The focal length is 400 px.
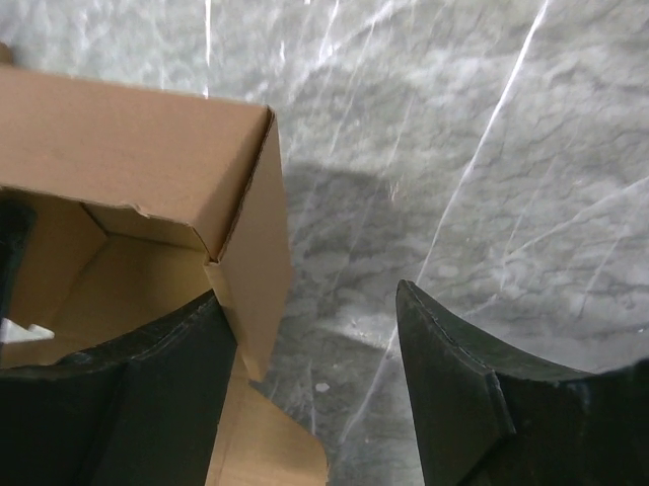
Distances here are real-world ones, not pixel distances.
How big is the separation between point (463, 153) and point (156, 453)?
184mm

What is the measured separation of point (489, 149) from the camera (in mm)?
201

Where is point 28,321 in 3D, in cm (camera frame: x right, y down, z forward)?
(-13.6, 3.6, 17.7)

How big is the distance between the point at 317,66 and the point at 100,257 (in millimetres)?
158

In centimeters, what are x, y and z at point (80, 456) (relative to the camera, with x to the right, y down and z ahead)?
(-3.9, 3.4, 6.1)

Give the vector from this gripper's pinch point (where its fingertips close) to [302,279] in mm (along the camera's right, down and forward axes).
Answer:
(-12, 4, 85)

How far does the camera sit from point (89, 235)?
0.199m

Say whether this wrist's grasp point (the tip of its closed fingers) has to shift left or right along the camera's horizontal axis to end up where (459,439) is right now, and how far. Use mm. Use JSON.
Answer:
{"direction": "right", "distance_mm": 31}

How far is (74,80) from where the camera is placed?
13.6 cm

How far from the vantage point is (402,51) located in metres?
0.215

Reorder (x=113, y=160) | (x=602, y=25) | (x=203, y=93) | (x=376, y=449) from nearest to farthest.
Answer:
1. (x=113, y=160)
2. (x=602, y=25)
3. (x=376, y=449)
4. (x=203, y=93)

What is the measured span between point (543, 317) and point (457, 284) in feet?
0.140

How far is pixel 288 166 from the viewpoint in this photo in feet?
0.777

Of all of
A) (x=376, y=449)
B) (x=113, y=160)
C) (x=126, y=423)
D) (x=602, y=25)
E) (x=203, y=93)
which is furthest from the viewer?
(x=203, y=93)

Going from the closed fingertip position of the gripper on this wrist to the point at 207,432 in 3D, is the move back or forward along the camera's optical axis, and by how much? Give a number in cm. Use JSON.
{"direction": "back", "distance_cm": 3.7}

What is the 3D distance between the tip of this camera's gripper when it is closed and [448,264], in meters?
0.088

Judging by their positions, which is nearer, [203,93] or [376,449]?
[376,449]

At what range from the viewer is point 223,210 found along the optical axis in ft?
0.359

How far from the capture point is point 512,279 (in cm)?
19.8

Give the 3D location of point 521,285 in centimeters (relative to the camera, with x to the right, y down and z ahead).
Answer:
(9.4, 2.2, 19.7)

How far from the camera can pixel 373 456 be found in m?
0.221

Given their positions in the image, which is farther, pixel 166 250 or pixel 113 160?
pixel 166 250

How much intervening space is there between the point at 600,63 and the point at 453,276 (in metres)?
0.122

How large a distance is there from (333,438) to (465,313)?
0.106m

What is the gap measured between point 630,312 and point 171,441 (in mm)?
197

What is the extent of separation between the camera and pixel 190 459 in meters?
0.099
